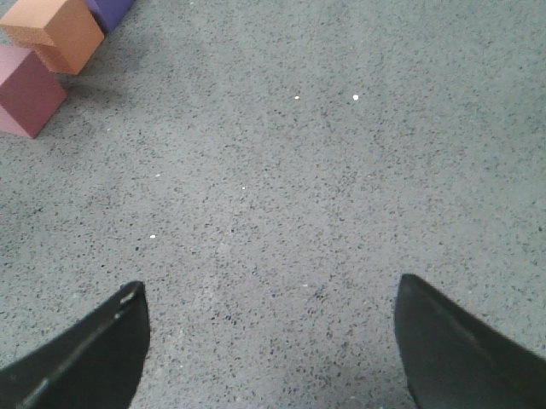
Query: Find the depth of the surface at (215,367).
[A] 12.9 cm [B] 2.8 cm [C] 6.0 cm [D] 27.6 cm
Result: [D]
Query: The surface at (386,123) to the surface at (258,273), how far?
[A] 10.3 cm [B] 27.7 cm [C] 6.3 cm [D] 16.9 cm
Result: [D]
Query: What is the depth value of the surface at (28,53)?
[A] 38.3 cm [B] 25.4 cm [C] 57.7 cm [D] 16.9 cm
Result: [A]
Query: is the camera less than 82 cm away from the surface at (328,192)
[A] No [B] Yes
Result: [B]
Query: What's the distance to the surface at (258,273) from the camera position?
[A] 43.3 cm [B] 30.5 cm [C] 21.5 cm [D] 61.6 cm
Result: [B]
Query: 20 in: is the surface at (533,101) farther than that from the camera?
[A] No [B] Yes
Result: [A]
